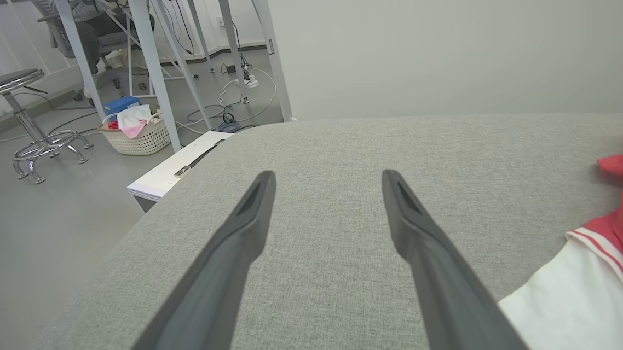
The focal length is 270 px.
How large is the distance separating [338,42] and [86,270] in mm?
966

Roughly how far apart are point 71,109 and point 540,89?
10.203ft

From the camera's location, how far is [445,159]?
0.992 feet

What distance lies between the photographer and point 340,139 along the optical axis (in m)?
0.385

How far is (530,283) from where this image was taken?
7.13 inches

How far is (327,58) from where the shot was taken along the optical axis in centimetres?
63.9

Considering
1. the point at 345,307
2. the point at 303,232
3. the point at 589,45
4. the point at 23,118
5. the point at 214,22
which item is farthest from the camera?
the point at 214,22

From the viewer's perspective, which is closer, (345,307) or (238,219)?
(238,219)

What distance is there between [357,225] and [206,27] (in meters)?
3.293

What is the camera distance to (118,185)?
3.773 feet

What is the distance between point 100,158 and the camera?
141.1 centimetres

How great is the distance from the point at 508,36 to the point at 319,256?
59.7cm

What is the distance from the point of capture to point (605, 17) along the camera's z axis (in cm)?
44.6

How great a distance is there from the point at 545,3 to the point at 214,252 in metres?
0.699

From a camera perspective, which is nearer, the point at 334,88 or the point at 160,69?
the point at 334,88

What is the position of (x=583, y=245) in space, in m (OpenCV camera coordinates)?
(0.207, 0.054, 0.193)

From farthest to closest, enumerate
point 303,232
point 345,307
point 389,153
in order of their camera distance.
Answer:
point 389,153 → point 303,232 → point 345,307

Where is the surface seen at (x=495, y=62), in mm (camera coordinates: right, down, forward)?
(395, -242, 546)

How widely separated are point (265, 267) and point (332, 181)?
121mm

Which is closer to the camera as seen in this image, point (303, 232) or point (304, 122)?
point (303, 232)

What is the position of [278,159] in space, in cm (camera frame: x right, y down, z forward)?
(-4.6, -2.2, 37.4)

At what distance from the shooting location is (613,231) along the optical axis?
18.8cm

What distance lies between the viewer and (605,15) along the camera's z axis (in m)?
0.443
